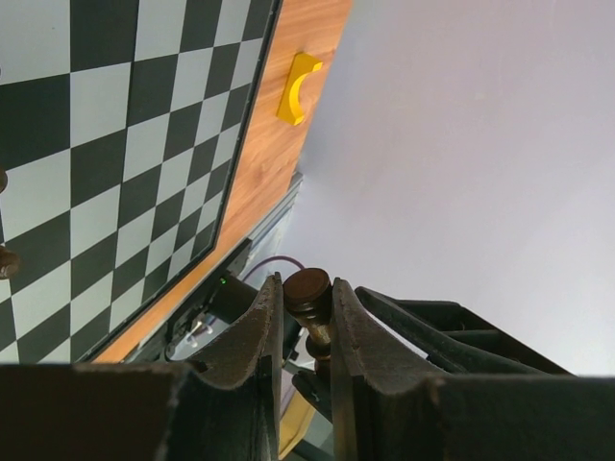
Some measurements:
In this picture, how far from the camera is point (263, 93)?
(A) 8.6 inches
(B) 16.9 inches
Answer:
B
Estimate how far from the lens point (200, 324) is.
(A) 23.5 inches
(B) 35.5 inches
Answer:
A
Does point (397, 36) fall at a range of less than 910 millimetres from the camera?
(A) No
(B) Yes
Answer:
B
